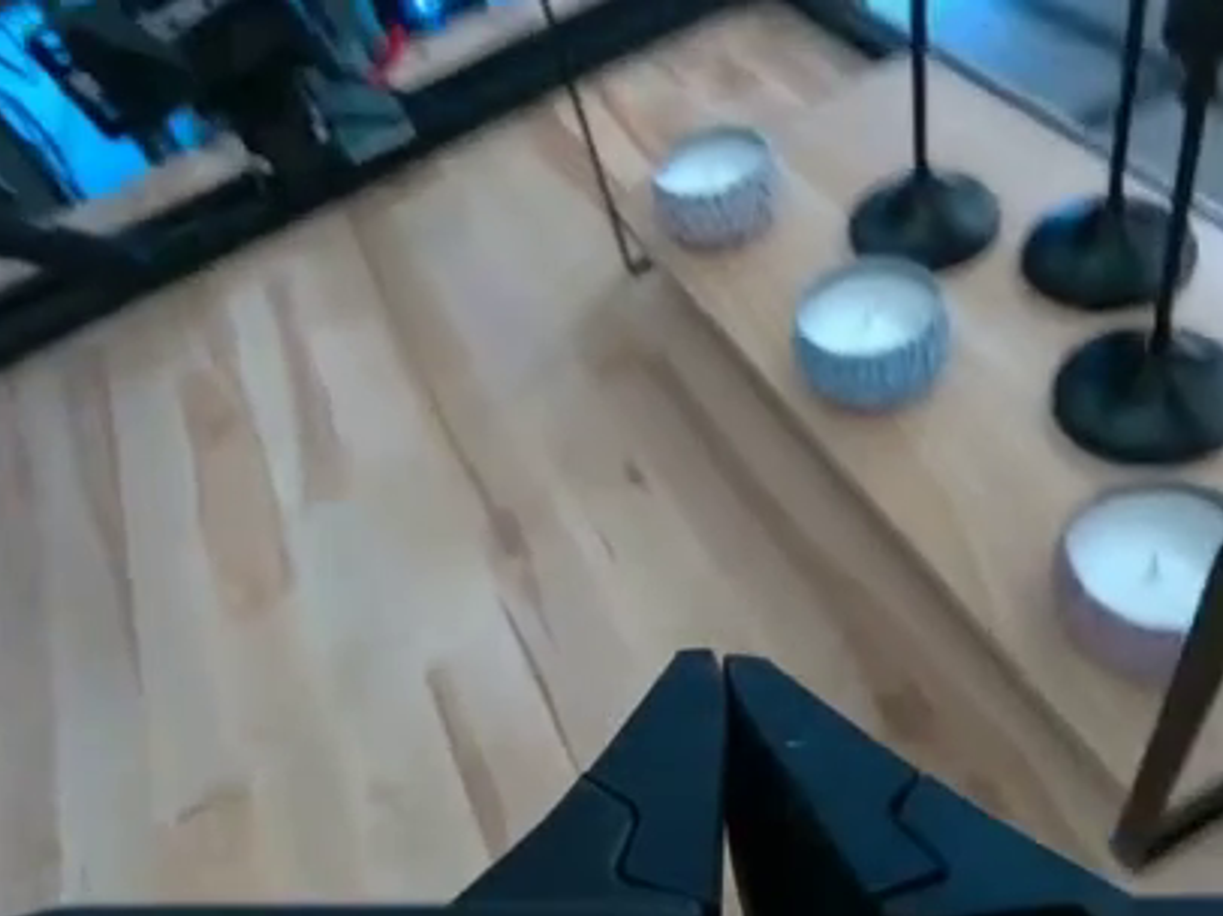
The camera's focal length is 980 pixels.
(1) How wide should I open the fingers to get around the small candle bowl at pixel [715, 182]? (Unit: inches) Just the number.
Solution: 2.2
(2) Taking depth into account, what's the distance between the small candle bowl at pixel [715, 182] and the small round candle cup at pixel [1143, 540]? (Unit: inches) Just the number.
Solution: 10.2
